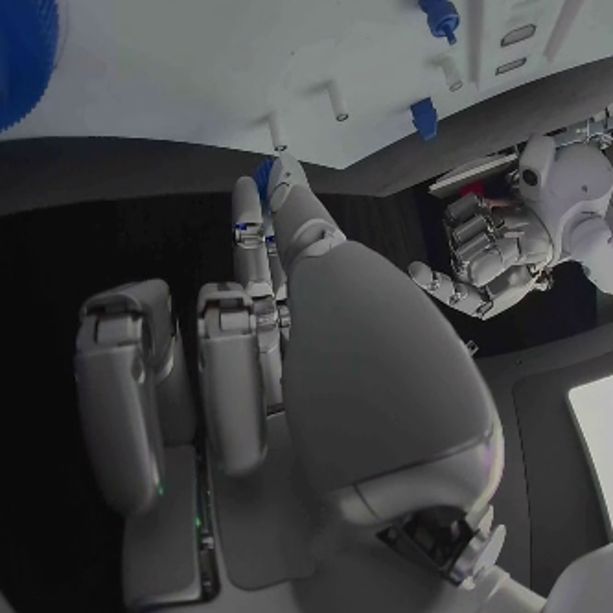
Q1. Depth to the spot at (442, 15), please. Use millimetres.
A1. Approximately 61 mm.

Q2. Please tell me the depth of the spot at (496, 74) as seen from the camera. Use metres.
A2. Somewhere near 0.113 m.

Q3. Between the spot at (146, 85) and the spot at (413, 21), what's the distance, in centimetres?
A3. They're about 12.7 cm apart.

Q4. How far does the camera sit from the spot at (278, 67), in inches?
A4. It's 3.8 in away.

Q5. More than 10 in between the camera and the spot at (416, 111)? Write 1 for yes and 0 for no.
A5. 0

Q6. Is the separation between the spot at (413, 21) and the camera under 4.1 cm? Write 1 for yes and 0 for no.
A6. 0

